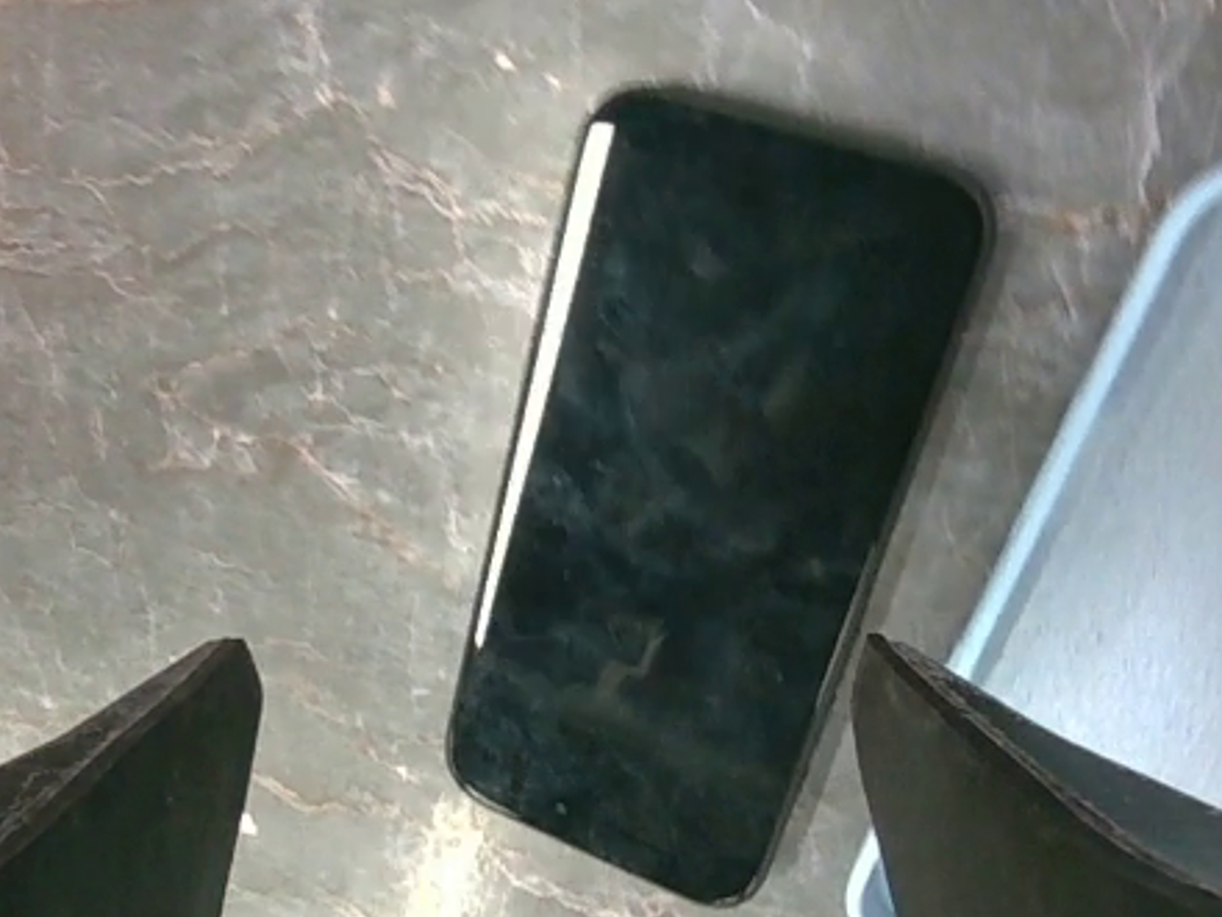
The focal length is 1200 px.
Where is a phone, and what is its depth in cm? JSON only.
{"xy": [767, 262], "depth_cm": 19.9}
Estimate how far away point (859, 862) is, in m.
0.225
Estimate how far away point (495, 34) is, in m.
0.212
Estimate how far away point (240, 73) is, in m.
0.236
